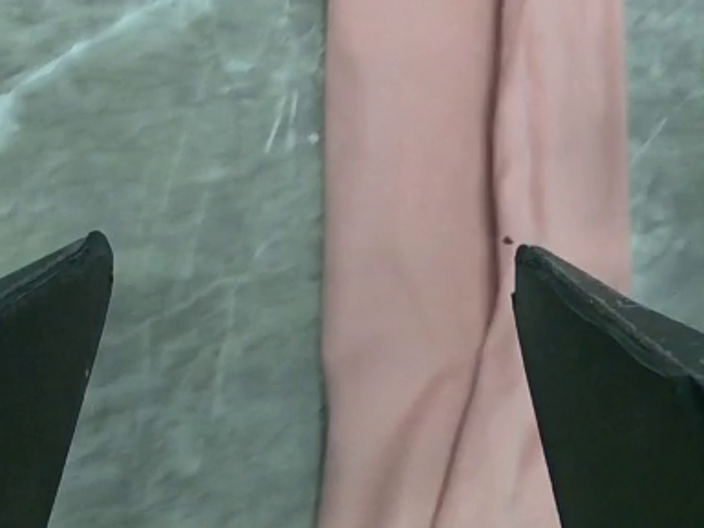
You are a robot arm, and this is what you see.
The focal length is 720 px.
Moving straight along its axis, the tool tip reaches the level of the pink cloth near (476, 84) after 17 centimetres.
The side of the gripper that the pink cloth near (476, 84) is on is the right.
